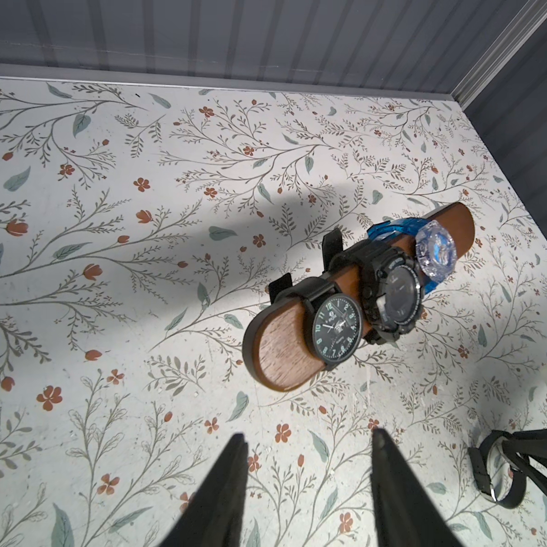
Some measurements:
1. how do i move the hand so it points straight at the translucent blue watch @ (436, 245), left/right and up/down
In cm, please.
Roughly 9.9 centimetres right and 0.1 centimetres up.
2. From the tips of the fingers, how far forward along the approach axis is the translucent blue watch @ (436, 245) (cm)?
15.1 centimetres along the approach axis.
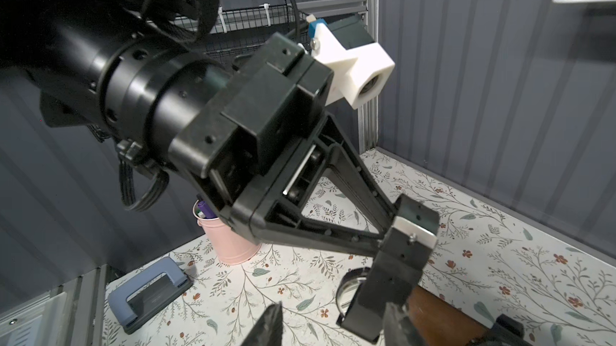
3. how do i move the hand so it points straight at the dark brown wooden T-shaped stand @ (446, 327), left/right and up/down
In cm, please.
Roughly 9.4 centimetres right and 11.2 centimetres down.
4. From the tips of the fingers, how far forward along the approach axis is the dark brown wooden T-shaped stand (cm)?
7.3 centimetres along the approach axis.
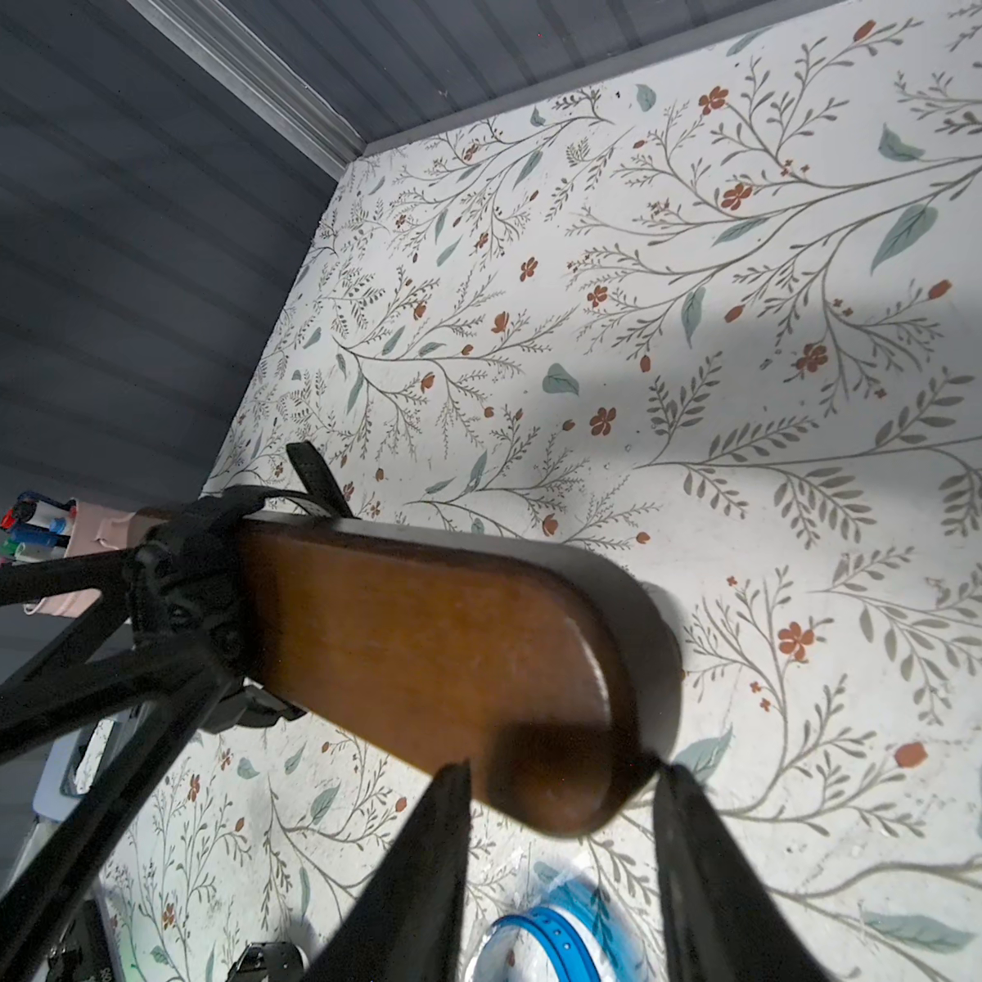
5. how do i move the hand so it points straight at the dark brown wooden T-shaped stand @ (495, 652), left/right and up/down
In cm, please.
Roughly 1.4 centimetres left and 1.8 centimetres up.
6. From the tips of the fingers, how far forward along the approach axis is the dark brown wooden T-shaped stand (cm)?
1.4 centimetres along the approach axis.
